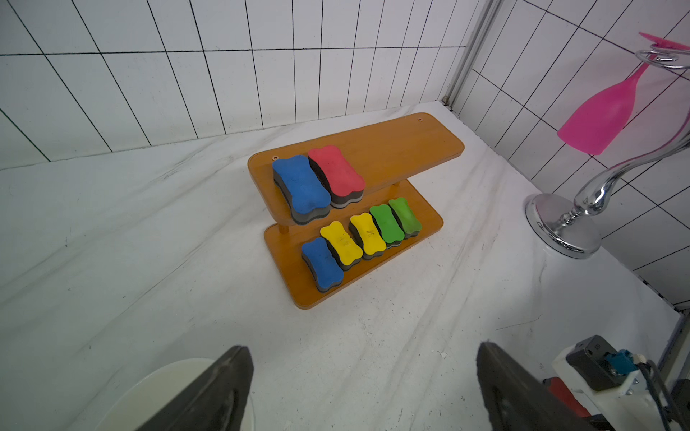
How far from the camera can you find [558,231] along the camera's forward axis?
48.1 centimetres

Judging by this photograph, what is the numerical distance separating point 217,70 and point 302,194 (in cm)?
34.8

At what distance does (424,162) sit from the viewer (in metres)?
0.32

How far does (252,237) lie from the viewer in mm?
367

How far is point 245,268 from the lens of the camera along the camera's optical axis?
1.112ft

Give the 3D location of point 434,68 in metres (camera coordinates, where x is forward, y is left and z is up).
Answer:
(0.698, -0.223, 0.401)

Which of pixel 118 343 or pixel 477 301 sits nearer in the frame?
pixel 118 343

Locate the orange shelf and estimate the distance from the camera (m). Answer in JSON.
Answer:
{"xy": [403, 149], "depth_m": 0.324}

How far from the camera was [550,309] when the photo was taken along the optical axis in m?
0.40

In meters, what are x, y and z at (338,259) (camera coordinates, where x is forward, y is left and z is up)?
(0.344, 0.026, -0.057)

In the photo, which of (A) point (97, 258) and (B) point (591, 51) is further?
(B) point (591, 51)

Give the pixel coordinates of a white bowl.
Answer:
(168,396)

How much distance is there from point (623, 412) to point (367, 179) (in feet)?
0.95

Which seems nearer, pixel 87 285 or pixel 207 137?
pixel 87 285

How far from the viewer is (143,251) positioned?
32.6 centimetres

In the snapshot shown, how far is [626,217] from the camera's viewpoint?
1.718 feet

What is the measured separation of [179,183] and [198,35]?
21.7 cm

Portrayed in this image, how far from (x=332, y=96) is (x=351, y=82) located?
5.8 centimetres

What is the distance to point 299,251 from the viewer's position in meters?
0.36
